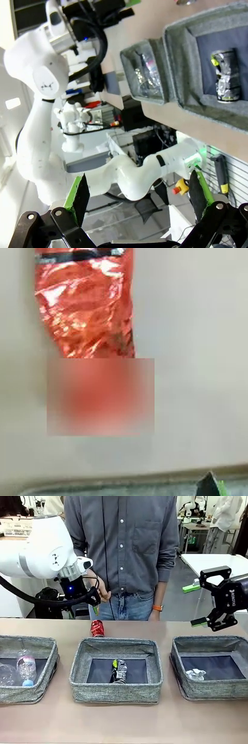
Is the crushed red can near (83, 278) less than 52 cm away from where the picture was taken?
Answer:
Yes.
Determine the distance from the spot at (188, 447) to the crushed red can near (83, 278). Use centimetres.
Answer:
15.4 cm.
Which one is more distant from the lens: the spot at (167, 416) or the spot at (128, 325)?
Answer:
The spot at (167, 416).
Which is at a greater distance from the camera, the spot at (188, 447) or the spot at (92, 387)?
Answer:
The spot at (188, 447).
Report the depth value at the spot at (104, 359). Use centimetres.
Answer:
23.1 cm.
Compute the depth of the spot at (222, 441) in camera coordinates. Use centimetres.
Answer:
32.3 cm.
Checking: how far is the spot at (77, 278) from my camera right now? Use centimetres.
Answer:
22.4 cm.
